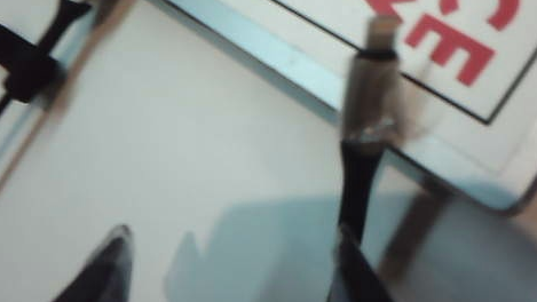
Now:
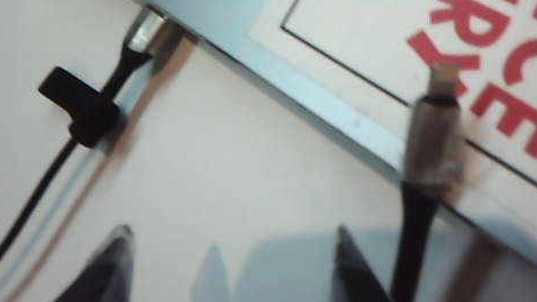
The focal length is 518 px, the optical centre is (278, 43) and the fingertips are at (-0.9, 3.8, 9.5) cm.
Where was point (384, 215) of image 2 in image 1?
[329, 169]
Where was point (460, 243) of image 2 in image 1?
[404, 187]
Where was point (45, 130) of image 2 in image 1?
out of view
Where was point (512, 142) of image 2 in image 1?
[445, 71]
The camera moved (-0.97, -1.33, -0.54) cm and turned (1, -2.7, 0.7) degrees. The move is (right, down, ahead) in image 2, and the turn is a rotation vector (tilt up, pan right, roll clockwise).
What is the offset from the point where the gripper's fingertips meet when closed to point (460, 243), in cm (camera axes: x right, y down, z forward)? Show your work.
In image 1: (404, 187)
Lens distortion: small
With the camera's turn undone = (404, 187) rotated by (-1, 2.7, -0.7) degrees = (433, 197)
Disparity in y = 197 - 243 = -46 px
Pixels from centre = 197 - 43 = 154 px
Depth = (focal length * move down - pixels from centre * move ahead) / disparity = (518 * (-1.33) - 154 * (-0.54)) / (-46) = (-688.94 - (-83.16)) / (-46) = -605.78 / (-46) = 13.2 cm
Right of the camera = (x - centre x) * depth / focal length = (460 - 278) * 13.2 / 518 = 4.6 cm
Down from the camera = (y - centre y) * depth / focal length = (243 - 43) * 13.2 / 518 = 5.1 cm
From the fingertips = (right, down, depth) - fingertips = (4.6, 5.1, 13.2) - (-0.9, 3.8, 9.5) = (5.5, 1.3, 3.7) cm
Between the fingers? no
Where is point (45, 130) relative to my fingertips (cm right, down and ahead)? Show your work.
In image 1: out of view, so can't triangulate
Depth ≈ 21.1 cm
Right of the camera = (x - centre x) * depth / focal length = (45 - 278) * 21.1 / 518 = -9.5 cm
Down from the camera = (y - centre y) * depth / focal length = (130 - 43) * 21.1 / 518 = 3.5 cm
From the fingertips = (right, down, depth) - fingertips = (-9.5, 3.5, 21.1) - (-0.9, 3.8, 9.5) = (-8.6, -0.3, 11.6) cm
Between the fingers? no
